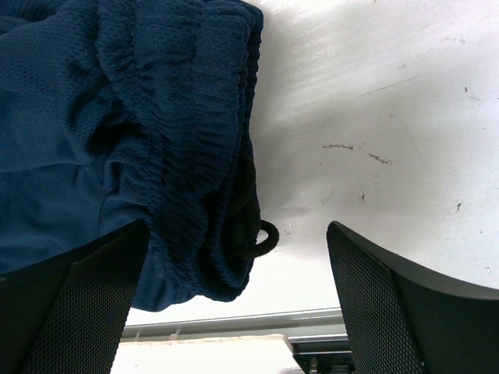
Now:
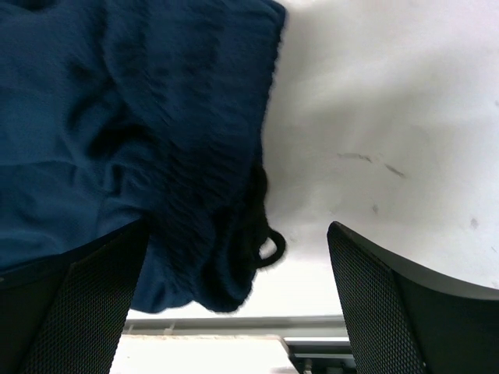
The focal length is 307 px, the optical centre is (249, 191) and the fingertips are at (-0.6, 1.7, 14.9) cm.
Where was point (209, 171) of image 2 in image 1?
[198, 160]
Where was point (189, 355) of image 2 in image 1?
[196, 361]
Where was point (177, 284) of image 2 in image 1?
[176, 277]
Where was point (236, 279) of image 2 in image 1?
[231, 267]
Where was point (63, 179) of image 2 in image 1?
[67, 182]
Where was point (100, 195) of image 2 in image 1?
[101, 196]
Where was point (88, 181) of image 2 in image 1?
[89, 182]
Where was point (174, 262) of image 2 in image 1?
[172, 254]
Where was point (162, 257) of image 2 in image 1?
[161, 251]
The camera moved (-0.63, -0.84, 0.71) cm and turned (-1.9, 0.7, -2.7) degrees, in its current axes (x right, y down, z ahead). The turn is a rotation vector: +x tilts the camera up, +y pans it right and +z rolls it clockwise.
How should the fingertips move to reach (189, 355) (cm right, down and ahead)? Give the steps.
In image 1: (196, 361)
Lens distortion: small
Corrected for the turn = (196, 361) rotated by (1.9, -0.7, 2.7) degrees = (185, 346)
Parallax in y = 346 - 355 = -9 px, too small to triangulate
Depth by eye ~ 34.1 cm
Right of the camera ~ -6.7 cm
Down from the camera ~ 18.5 cm
From the fingertips = (right, down, depth) - fingertips = (-6.7, 18.5, 34.1) - (-0.6, 1.7, 14.9) = (-6.1, 16.8, 19.2) cm
Is that point where the fingertips would close? no
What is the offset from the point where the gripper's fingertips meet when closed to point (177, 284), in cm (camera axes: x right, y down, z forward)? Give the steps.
In image 1: (176, 277)
Lens distortion: small
Corrected for the turn = (176, 277) rotated by (1.9, -0.7, 2.7) degrees = (169, 263)
Parallax in y = 263 - 284 = -21 px
Pixels from centre = 263 - 191 = 72 px
Depth = (focal length * move down - pixels from centre * move ahead) / parallax = (307 * (-0.84) - 72 * 0.71) / (-21) = (-257.88 - 51.12) / (-21) = -309 / (-21) = 14.7 cm
Right of the camera = (x - centre x) * depth / focal length = (177 - 249) * 14.7 / 307 = -3.4 cm
Down from the camera = (y - centre y) * depth / focal length = (284 - 191) * 14.7 / 307 = 4.5 cm
From the fingertips = (right, down, depth) - fingertips = (-3.4, 4.5, 14.7) - (-0.6, 1.7, 14.9) = (-2.8, 2.8, -0.2) cm
Is that point where the fingertips would close? maybe
